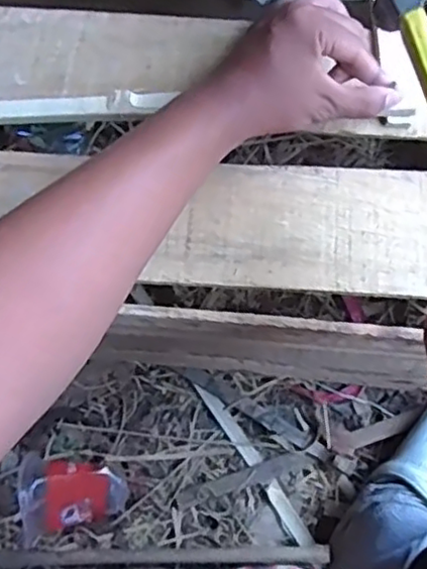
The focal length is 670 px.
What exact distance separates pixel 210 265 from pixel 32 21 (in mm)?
247

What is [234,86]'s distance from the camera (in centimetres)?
41.2

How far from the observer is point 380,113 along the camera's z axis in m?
0.455

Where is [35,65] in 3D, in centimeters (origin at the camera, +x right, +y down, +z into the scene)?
(-13.7, -17.0, 50.7)

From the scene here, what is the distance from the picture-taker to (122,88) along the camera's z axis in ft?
1.633

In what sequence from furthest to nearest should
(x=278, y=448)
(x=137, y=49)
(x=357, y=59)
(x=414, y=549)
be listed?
(x=278, y=448), (x=414, y=549), (x=137, y=49), (x=357, y=59)

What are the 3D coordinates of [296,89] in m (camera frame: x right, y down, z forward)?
(0.054, -0.129, 0.423)

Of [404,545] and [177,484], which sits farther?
[177,484]

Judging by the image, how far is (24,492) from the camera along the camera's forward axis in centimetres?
73.2

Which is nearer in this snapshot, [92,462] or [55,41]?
[55,41]

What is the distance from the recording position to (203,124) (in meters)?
0.400

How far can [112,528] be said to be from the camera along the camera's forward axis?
0.775 metres

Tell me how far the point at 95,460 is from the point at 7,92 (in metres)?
0.438

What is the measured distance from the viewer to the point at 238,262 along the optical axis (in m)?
0.462

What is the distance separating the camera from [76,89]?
19.81 inches

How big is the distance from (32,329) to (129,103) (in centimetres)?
21.2

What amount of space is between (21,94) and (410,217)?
0.303 meters

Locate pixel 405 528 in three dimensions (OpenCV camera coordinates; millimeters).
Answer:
(177, 220, 640)

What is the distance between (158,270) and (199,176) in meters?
0.081

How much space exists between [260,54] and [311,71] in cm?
3.5

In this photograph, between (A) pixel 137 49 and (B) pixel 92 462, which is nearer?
(A) pixel 137 49

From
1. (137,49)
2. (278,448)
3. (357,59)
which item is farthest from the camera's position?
(278,448)

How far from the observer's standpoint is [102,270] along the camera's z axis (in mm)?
362
